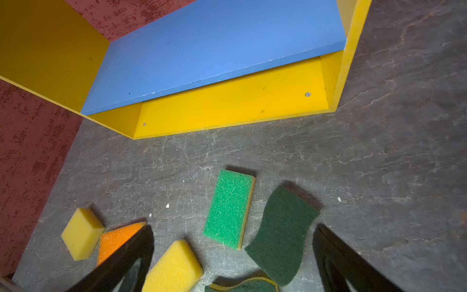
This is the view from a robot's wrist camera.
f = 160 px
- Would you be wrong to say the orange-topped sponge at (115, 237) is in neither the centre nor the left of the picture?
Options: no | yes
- yes
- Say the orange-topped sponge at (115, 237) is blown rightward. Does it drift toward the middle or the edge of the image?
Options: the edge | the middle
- the middle
